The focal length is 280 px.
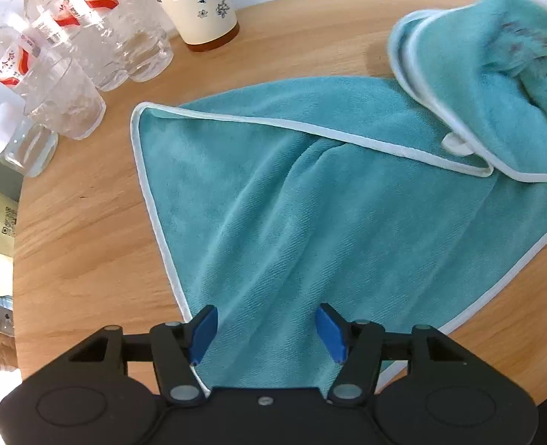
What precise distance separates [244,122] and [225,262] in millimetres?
110

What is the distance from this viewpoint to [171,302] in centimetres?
18.3

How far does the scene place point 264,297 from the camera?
6.41 inches

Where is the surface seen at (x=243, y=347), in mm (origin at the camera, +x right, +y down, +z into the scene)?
(-19, 78, 159)

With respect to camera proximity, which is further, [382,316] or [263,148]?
[263,148]

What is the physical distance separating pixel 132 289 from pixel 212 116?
15.2 centimetres

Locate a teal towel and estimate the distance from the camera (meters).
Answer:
(286, 219), 0.174 meters

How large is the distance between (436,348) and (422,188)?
117 millimetres

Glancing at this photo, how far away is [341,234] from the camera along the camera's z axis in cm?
16.7

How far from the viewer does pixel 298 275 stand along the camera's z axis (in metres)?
0.166

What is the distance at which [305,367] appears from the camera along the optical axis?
0.150 meters

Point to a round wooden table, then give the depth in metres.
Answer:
(80, 226), 0.224 metres

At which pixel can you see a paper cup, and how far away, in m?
(203,14), 0.212 m

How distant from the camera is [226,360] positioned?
159 millimetres

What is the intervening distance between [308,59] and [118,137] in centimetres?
20.0

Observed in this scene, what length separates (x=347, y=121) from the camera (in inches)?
7.40

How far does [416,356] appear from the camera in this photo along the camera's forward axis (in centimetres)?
6.8

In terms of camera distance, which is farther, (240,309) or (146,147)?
(146,147)

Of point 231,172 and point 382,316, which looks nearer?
point 382,316

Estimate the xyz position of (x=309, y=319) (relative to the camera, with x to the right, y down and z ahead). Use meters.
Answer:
(0.022, 0.057, 0.156)
